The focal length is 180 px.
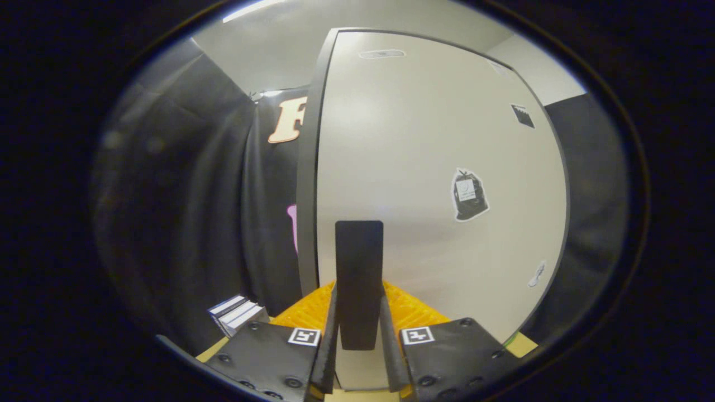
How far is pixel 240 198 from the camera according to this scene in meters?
0.731

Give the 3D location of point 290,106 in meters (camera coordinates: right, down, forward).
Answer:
(-0.370, -0.598, 0.745)

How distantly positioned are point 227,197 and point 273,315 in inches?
26.76

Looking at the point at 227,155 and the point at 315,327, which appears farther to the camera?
the point at 227,155

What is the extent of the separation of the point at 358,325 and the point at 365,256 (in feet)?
0.201

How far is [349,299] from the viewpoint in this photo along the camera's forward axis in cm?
10.4

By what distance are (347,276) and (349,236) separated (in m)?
0.029

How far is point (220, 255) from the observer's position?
56.3 cm

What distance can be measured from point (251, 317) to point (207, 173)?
0.611 meters

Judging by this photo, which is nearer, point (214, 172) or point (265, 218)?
point (214, 172)

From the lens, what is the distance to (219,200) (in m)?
0.594

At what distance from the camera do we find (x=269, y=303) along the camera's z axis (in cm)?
69.3

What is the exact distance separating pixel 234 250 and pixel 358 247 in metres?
0.820

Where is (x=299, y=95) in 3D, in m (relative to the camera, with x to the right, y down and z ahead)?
(-0.344, -0.703, 0.766)

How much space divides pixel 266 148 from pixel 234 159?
0.546 feet

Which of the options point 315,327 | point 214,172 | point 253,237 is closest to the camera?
point 315,327

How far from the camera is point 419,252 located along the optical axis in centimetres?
14.6

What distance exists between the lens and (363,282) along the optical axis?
0.105m

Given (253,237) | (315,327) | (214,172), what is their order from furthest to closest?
1. (253,237)
2. (214,172)
3. (315,327)

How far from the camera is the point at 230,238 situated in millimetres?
643

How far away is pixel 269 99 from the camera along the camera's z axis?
2.536 ft

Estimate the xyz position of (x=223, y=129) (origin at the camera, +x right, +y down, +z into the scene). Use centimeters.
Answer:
(-61.6, -40.2, 55.9)
